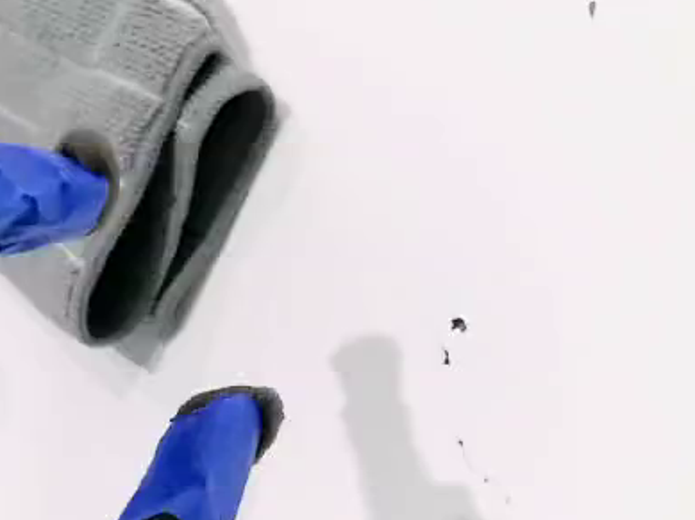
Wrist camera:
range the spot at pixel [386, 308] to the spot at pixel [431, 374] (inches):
0.8
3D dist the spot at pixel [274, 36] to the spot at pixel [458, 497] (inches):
5.0
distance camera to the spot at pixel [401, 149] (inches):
7.7
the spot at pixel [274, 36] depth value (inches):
8.5
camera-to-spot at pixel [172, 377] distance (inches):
9.3
